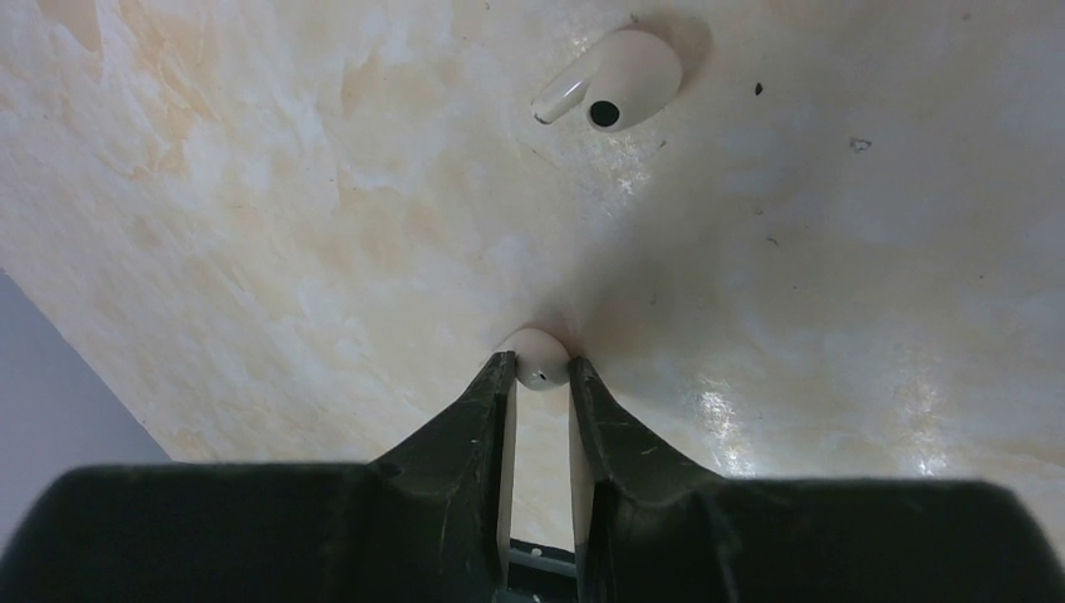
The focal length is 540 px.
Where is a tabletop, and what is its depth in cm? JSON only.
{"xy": [314, 238], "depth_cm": 18.1}
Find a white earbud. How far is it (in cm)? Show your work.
Pixel: (534, 347)
Opposite edges: (516, 331), (559, 386)
Size in the image = sqrt((559 - 516)^2 + (386 - 331)^2) = 70 px
Real size ≈ 2.0 cm
Distance from the camera = focal length * real size / size in the image = 540 * 2.0 / 70 = 15.4 cm
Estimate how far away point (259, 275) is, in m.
0.214
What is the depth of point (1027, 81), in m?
0.076
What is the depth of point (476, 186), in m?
0.135
